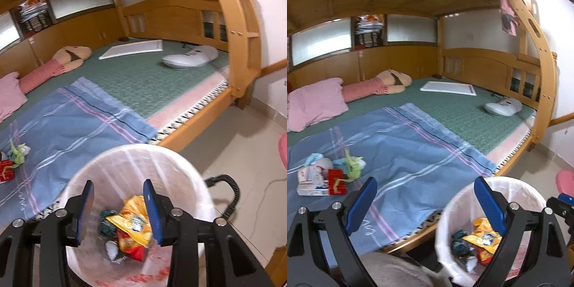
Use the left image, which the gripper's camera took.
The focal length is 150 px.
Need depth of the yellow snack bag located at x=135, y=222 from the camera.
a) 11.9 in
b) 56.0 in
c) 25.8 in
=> a)
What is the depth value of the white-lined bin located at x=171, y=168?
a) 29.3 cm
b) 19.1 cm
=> a)
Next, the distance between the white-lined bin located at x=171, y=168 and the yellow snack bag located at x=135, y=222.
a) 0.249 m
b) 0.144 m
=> b)
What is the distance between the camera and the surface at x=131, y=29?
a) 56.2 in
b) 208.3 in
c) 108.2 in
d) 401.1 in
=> a)
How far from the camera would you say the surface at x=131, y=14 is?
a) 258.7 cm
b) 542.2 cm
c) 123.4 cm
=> c)
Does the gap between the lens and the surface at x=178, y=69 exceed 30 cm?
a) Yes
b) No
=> a)
